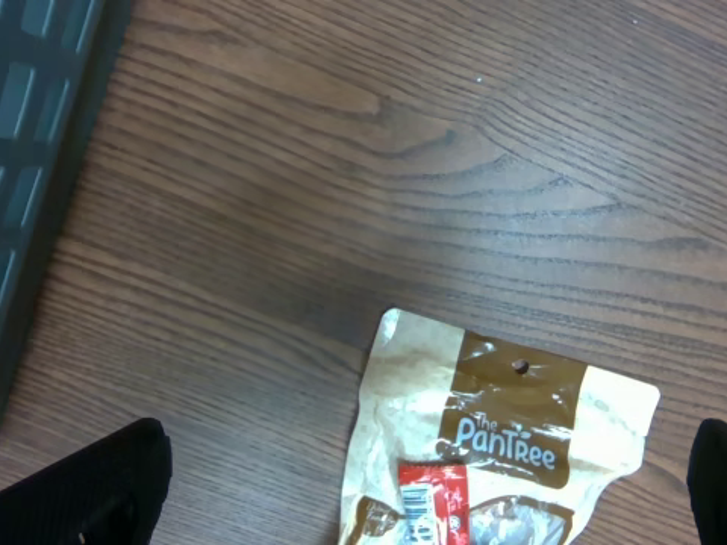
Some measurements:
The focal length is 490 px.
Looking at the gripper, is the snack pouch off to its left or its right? Right
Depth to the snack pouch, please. 25.0cm
